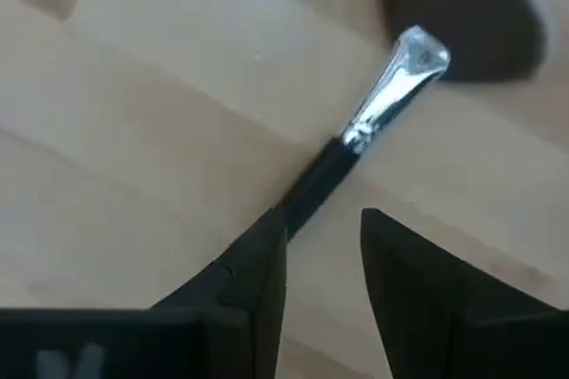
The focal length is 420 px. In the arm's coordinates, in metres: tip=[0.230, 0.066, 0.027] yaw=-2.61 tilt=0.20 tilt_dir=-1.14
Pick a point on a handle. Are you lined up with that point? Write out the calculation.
Handle: at (308, 179)
Going straight down, the gripper lands at: (311, 183)
Gap right in the image ~ 0.000 m
Gap up in the image ~ 0.001 m
Image right, in the arm's axes = (cos(yaw), sin(yaw)) = (cos(-2.61), sin(-2.61)) = (-0.862, -0.507)
Image up, in the arm's axes = (-sin(yaw), cos(yaw)) = (0.507, -0.862)
Move = gap right * image right + gap up * image up = 0.000 * (-0.862, -0.507) + 0.001 * (0.507, -0.862) = (0.001, -0.001) m
Target = tip + move = (0.230, 0.066) + (0.001, -0.001) = (0.231, 0.065) m
Distance to move = sqrt(0.001**2 + (-0.001)**2) = 0.001 m
Lined up (within 0.02 m)? 0.001 < 0.02, so yes
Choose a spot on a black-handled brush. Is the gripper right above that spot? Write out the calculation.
Black-handled brush: at (393, 91)
Going straight down, the gripper lands at: (311, 183)
Gap right in the image ~ 0.030 m
Gap up in the image ~ 0.033 m
Image right, in the arm's axes = (cos(yaw), sin(yaw)) = (cos(-2.61), sin(-2.61)) = (-0.862, -0.507)
Image up, in the arm's axes = (-sin(yaw), cos(yaw)) = (0.507, -0.862)
Move = gap right * image right + gap up * image up = 0.030 * (-0.862, -0.507) + 0.033 * (0.507, -0.862) = (-0.009, -0.044) m
Target = tip + move = (0.230, 0.066) + (-0.009, -0.044) = (0.221, 0.022) m
Distance to move = sqrt((-0.009)**2 + (-0.044)**2) = 0.045 m
Lined up (within 0.02 m)? 0.045 >= 0.02, so no
